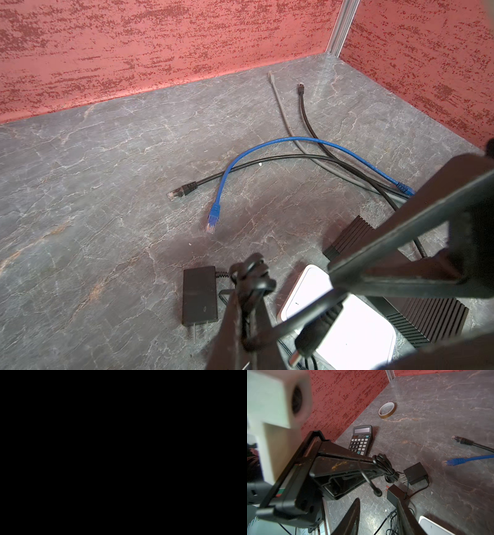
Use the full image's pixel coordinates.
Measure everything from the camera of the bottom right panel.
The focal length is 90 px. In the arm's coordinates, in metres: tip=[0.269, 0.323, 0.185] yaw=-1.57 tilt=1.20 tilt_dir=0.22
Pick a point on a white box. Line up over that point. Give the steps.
White box: at (430, 527)
Where the gripper would land: (413, 517)
Error right in the picture ≈ 0.031 m
Error up in the picture ≈ -0.017 m
Picture right, in the arm's axes = (cos(yaw), sin(yaw)) = (cos(-1.57), sin(-1.57)) = (0.001, -1.000)
Picture up, in the arm's axes = (-sin(yaw), cos(yaw)) = (1.000, 0.001)
Move = error right * picture right + error up * picture up = 0.031 * (0.001, -1.000) + (-0.017) * (1.000, 0.001) = (-0.017, -0.031) m
Goal = tip + move = (0.269, 0.323) + (-0.017, -0.031) = (0.252, 0.292) m
Distance to move = sqrt((-0.017)^2 + (-0.031)^2) = 0.035 m
Lined up to begin with (within 0.02 m)? 0.035 >= 0.02, so no
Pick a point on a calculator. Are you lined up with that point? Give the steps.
Calculator: at (361, 439)
Where the gripper would land: (413, 517)
Error right in the picture ≈ -0.148 m
Error up in the picture ≈ 0.270 m
Picture right, in the arm's axes = (cos(yaw), sin(yaw)) = (cos(-1.57), sin(-1.57)) = (0.001, -1.000)
Picture up, in the arm's axes = (-sin(yaw), cos(yaw)) = (1.000, 0.001)
Move = error right * picture right + error up * picture up = -0.148 * (0.001, -1.000) + 0.270 * (1.000, 0.001) = (0.270, 0.148) m
Goal = tip + move = (0.269, 0.323) + (0.270, 0.148) = (0.539, 0.471) m
Distance to move = sqrt(0.270^2 + 0.148^2) = 0.308 m
Lined up (within 0.02 m)? 0.308 >= 0.02, so no
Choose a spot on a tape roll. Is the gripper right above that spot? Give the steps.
Tape roll: at (387, 410)
Where the gripper would land: (413, 517)
Error right in the picture ≈ -0.019 m
Error up in the picture ≈ 0.410 m
Picture right, in the arm's axes = (cos(yaw), sin(yaw)) = (cos(-1.57), sin(-1.57)) = (0.001, -1.000)
Picture up, in the arm's axes = (-sin(yaw), cos(yaw)) = (1.000, 0.001)
Move = error right * picture right + error up * picture up = -0.019 * (0.001, -1.000) + 0.410 * (1.000, 0.001) = (0.410, 0.019) m
Goal = tip + move = (0.269, 0.323) + (0.410, 0.019) = (0.679, 0.342) m
Distance to move = sqrt(0.410^2 + 0.019^2) = 0.410 m
Lined up (within 0.02 m)? 0.410 >= 0.02, so no
